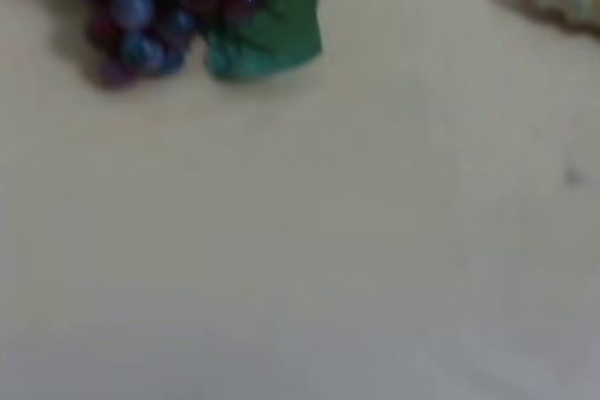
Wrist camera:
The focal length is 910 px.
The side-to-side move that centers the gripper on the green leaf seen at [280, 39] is 0.8 centimetres left.
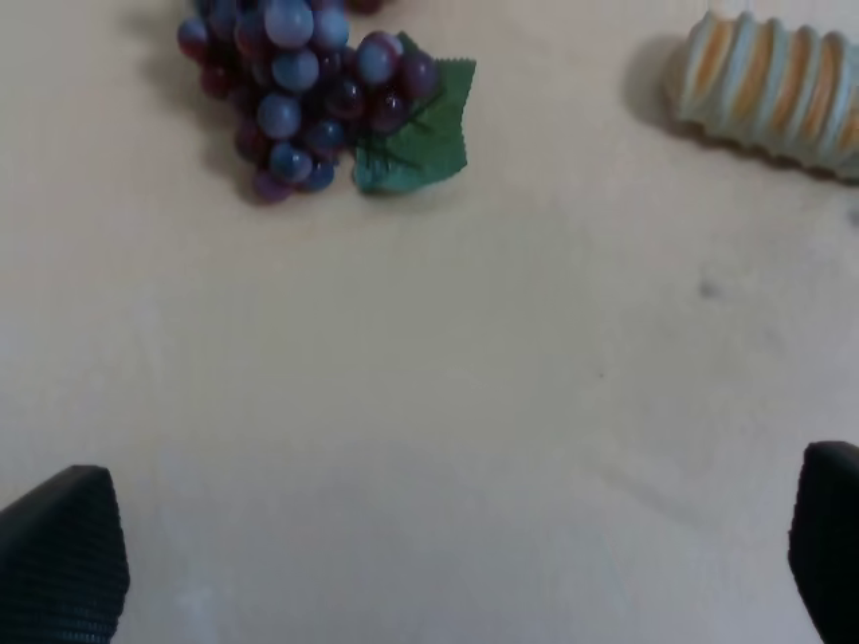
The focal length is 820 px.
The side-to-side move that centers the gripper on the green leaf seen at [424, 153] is 0.4 centimetres left.
